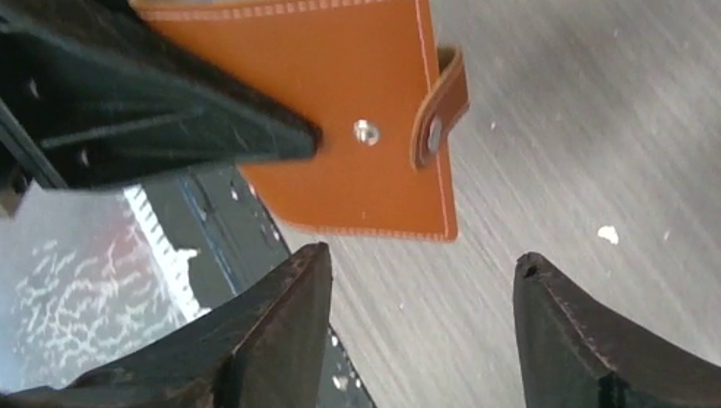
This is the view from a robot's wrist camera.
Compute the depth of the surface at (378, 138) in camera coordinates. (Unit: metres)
0.200 metres

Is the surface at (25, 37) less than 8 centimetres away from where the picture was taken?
no

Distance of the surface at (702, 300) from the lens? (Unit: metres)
0.276 metres

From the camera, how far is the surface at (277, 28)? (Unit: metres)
0.174 metres

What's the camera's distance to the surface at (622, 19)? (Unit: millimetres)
282 millimetres

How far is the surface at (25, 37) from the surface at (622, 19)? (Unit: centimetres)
24.0 centimetres

